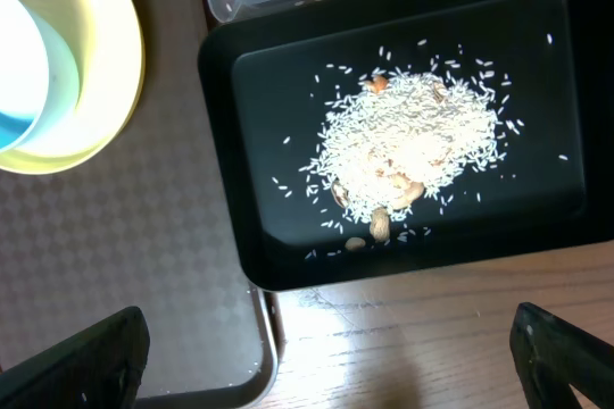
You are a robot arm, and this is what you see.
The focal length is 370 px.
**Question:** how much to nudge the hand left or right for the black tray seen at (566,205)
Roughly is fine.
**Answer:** right: 184 mm

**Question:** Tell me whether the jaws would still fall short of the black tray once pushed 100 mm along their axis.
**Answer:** yes

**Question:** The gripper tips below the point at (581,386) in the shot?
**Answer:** no

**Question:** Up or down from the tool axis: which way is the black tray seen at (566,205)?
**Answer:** down

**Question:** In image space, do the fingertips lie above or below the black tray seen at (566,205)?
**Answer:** below

